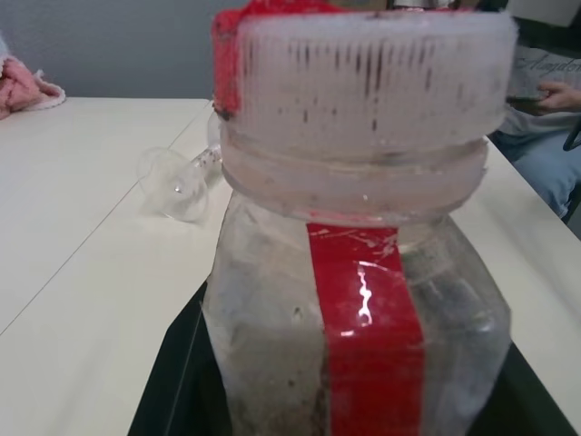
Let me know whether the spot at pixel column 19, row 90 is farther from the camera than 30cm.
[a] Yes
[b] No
a
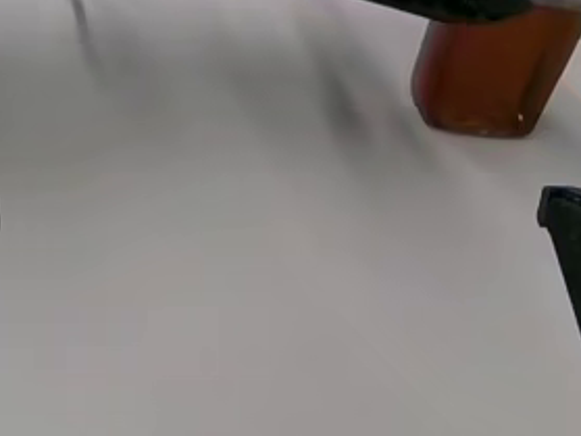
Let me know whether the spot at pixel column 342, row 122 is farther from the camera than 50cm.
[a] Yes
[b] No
b
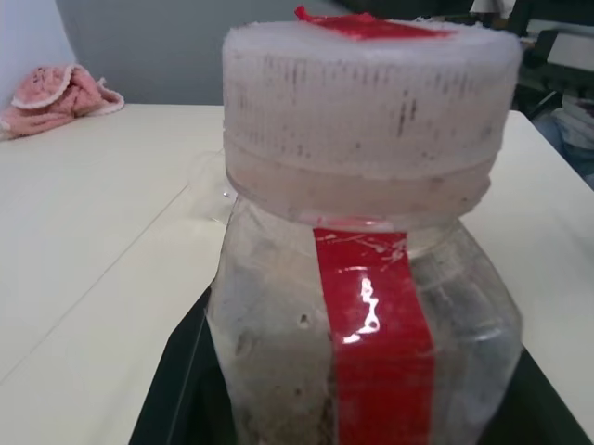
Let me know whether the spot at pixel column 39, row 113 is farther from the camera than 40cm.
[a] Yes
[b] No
a
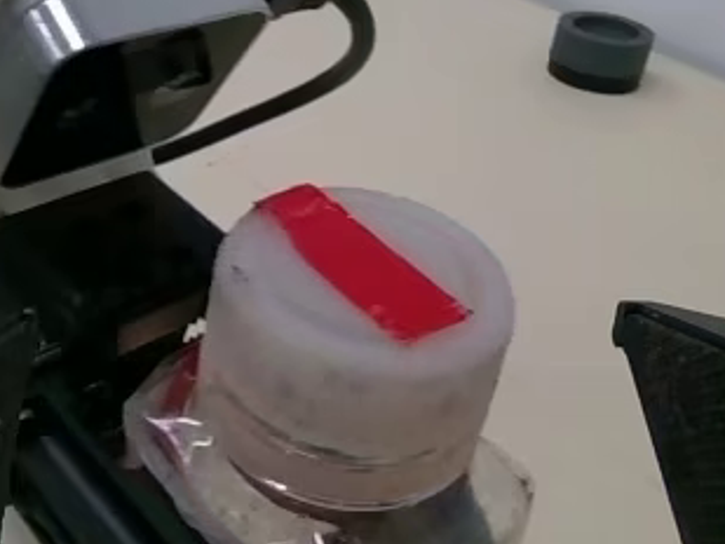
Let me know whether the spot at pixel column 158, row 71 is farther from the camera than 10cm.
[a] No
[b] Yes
b
